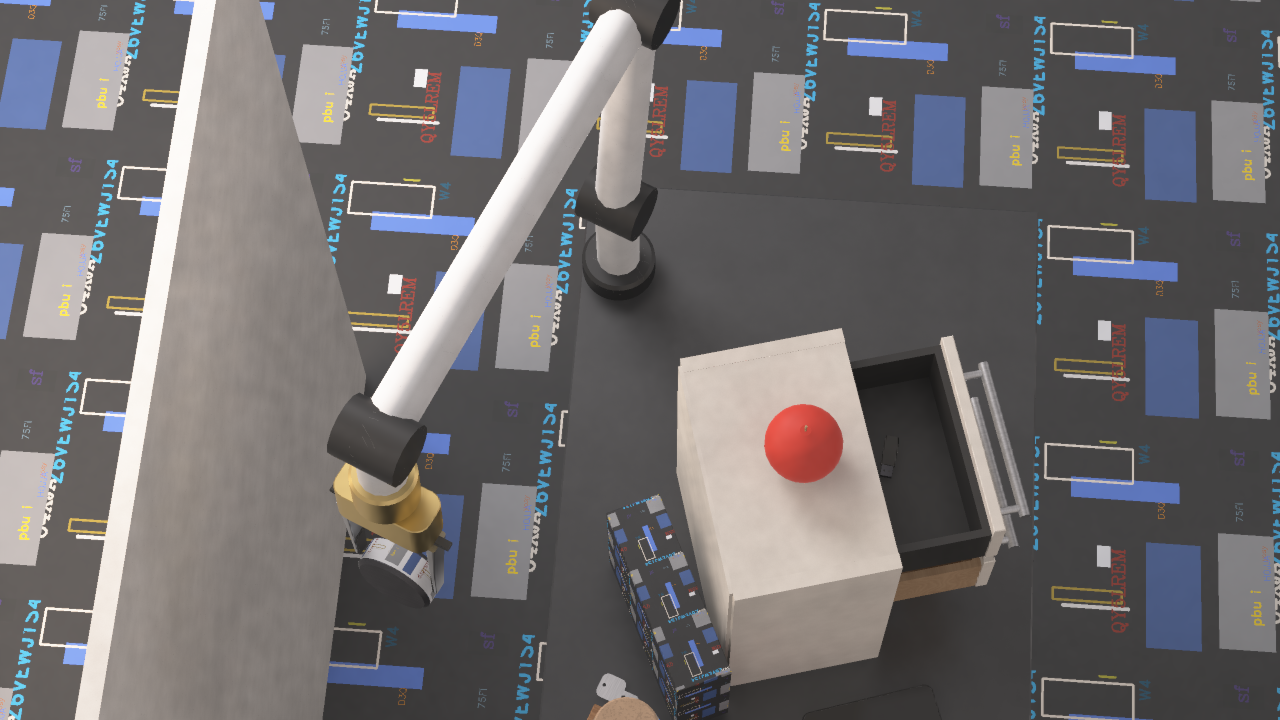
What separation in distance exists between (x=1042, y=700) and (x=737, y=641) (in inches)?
37.49

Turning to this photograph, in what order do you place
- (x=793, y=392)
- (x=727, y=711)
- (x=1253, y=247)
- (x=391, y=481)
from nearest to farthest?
(x=391, y=481) → (x=793, y=392) → (x=727, y=711) → (x=1253, y=247)

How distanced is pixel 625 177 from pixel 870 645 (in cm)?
55.6

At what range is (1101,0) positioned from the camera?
3775 mm

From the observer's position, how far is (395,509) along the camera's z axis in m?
2.356

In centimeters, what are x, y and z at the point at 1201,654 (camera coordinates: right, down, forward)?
(75.6, 39.6, 337.8)

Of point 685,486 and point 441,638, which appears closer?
point 685,486

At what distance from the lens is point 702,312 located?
285.1cm

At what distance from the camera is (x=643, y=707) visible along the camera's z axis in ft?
7.659

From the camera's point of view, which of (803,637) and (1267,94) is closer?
(803,637)

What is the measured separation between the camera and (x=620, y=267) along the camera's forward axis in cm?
281.3

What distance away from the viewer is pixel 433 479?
348.6 centimetres

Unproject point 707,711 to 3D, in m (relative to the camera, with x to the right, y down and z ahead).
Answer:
(0.071, 0.369, 2.632)

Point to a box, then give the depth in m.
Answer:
(668, 611), 2.547 m

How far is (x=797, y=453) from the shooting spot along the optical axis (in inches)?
94.04

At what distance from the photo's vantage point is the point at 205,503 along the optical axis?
2.508 meters

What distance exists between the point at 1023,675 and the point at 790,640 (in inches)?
11.27

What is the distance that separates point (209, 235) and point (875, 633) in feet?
2.604
